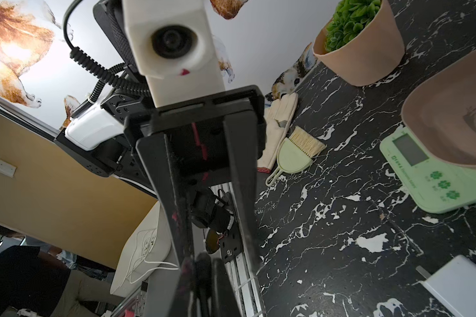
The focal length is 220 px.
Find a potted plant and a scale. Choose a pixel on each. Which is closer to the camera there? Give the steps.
Potted plant: pixel (359, 45), depth ≈ 39.5 cm
Scale: pixel (445, 187), depth ≈ 26.9 cm
Compare the depths: 26.9 < 39.5
Answer: scale
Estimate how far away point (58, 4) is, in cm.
62.0
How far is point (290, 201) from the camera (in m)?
0.485
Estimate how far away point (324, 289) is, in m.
0.341
